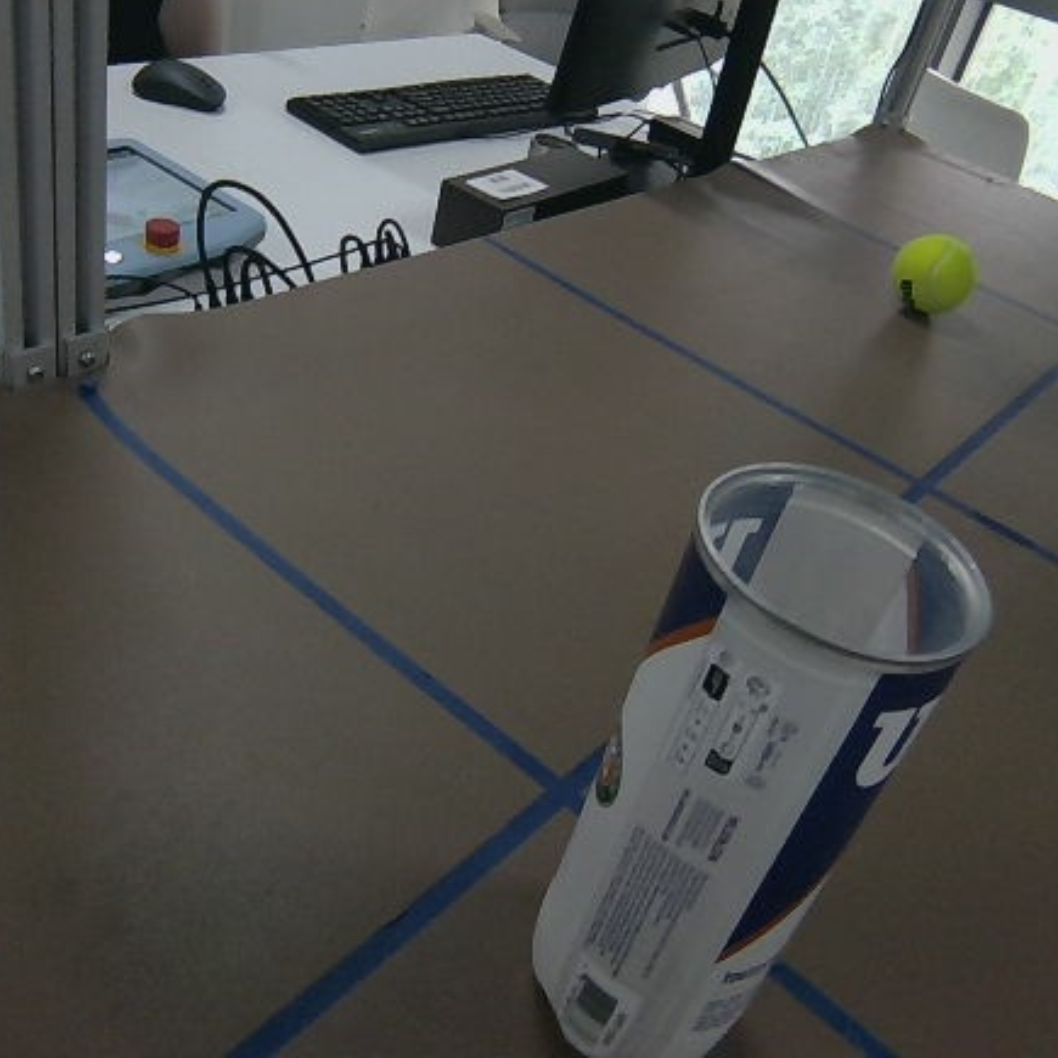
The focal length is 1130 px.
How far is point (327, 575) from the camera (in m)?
0.557
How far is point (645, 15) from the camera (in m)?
1.176
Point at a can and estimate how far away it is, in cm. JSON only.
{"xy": [726, 784], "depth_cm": 29.1}
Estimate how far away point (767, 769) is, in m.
0.284
